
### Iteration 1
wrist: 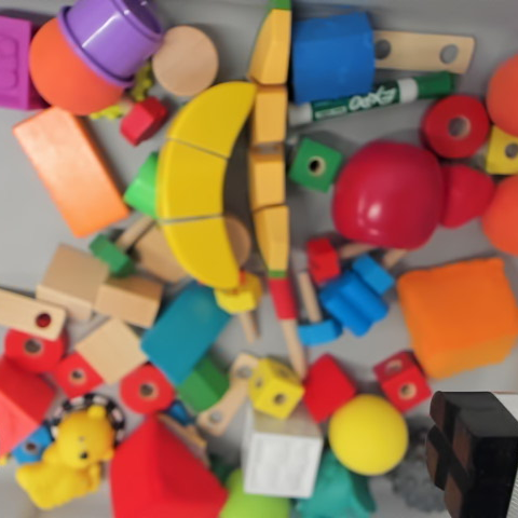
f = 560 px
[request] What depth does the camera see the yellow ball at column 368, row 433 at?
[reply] 0.412 m

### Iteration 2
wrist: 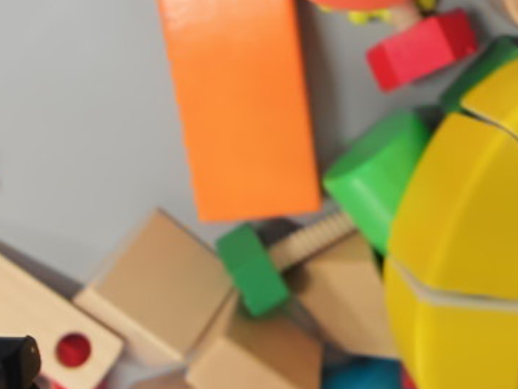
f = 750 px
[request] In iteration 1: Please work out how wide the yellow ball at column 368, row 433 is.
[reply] 0.059 m
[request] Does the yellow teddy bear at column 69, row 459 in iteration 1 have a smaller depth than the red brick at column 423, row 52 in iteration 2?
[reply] No
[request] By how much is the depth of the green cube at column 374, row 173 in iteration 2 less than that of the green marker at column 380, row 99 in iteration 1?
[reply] 0.144 m
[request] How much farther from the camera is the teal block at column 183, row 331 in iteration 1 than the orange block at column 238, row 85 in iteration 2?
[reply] 0.164 m
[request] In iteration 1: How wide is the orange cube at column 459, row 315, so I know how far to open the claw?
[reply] 0.079 m
